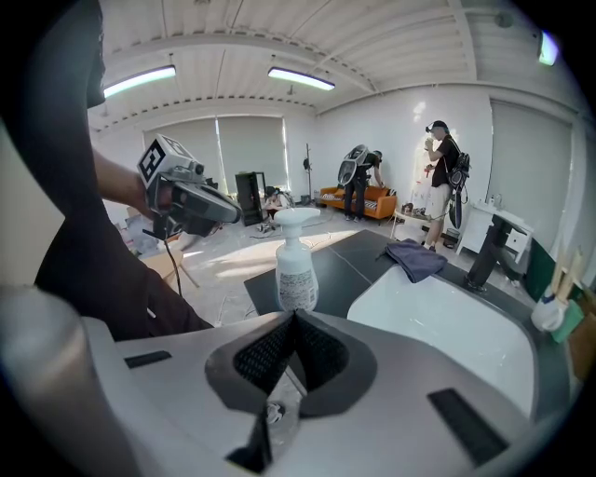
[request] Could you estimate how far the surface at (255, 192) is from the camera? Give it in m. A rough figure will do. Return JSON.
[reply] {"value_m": 2.6}
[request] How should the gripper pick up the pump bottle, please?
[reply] Grip its body gently, keeping it upright.
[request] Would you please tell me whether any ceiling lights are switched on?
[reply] Yes, there are ceiling lights switched on.
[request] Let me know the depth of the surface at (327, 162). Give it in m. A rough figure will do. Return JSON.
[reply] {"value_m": 3.6}
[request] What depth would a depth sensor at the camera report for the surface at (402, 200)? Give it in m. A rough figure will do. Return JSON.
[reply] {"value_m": 2.4}
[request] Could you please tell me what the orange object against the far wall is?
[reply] It is an orange sofa.
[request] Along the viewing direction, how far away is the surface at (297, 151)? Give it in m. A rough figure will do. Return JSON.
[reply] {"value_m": 3.5}
